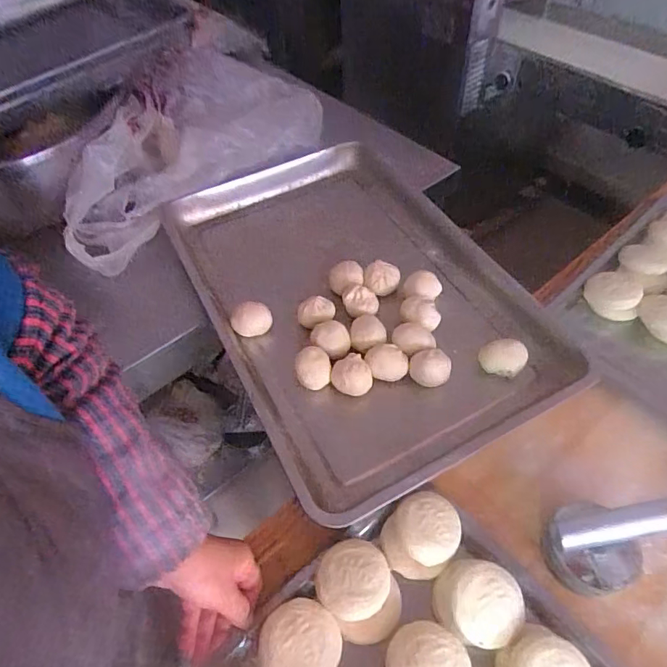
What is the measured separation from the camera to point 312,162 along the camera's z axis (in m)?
0.838

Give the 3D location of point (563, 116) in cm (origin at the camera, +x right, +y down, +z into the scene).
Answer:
(67.2, -63.4, 139.4)

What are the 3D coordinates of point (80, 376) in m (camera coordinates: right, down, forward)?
(-0.203, 0.035, 0.384)

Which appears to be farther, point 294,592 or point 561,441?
point 561,441

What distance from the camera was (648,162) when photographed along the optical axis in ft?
4.340

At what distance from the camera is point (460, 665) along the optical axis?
0.405m

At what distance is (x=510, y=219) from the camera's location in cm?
186.5

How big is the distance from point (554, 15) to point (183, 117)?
49.32 inches

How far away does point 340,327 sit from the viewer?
62.5cm

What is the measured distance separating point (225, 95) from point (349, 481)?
2.227 feet

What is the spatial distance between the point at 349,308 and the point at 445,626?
38.3cm

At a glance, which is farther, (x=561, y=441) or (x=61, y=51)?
(x=61, y=51)

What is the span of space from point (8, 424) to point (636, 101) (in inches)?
57.09

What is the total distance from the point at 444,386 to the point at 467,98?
1.135 m

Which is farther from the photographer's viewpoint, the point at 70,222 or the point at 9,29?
the point at 9,29

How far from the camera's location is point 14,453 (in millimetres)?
249

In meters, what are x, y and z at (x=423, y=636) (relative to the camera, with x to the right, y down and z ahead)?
(0.078, 0.262, 0.413)

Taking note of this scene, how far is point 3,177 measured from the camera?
0.710 m

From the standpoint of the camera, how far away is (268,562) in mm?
490

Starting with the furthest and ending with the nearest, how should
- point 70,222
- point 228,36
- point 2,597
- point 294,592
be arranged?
point 228,36 > point 70,222 > point 294,592 > point 2,597

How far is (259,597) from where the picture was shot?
466 millimetres

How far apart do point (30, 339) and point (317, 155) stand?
24.13 inches

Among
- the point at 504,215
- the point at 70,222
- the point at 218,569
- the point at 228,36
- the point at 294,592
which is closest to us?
the point at 218,569
